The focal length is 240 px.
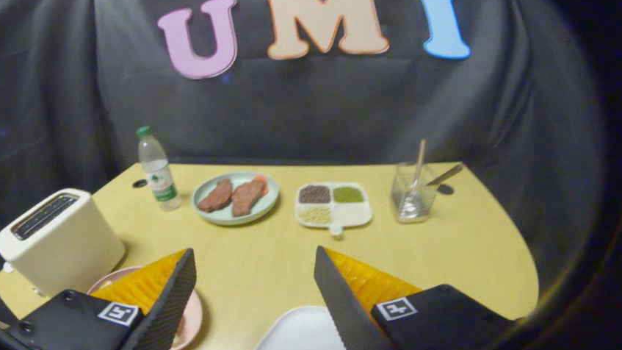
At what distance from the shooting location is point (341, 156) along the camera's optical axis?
0.778m

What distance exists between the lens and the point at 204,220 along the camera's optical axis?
0.497 m

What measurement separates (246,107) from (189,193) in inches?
13.84

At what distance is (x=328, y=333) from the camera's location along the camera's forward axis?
268 mm

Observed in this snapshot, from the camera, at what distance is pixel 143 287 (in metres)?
0.081

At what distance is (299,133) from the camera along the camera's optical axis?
0.746 metres

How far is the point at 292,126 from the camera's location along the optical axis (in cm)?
73.3

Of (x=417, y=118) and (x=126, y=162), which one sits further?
(x=126, y=162)

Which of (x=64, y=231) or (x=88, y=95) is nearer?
(x=64, y=231)

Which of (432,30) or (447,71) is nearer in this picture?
(432,30)

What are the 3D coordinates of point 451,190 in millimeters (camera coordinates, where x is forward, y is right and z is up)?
(570, 383, -54)

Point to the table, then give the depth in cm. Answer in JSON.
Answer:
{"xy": [260, 266], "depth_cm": 39.0}

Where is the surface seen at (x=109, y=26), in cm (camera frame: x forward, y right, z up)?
(50.1, -74.2, 67.2)

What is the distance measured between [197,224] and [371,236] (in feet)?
1.209

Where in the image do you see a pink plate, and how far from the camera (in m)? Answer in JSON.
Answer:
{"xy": [190, 323], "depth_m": 0.251}

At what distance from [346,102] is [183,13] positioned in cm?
62.0

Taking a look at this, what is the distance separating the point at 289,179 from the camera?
0.664 m

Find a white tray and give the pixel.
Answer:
[299,348]

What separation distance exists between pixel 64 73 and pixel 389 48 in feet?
3.713

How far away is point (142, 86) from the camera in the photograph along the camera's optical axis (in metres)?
0.663

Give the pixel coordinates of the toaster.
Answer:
(60, 241)
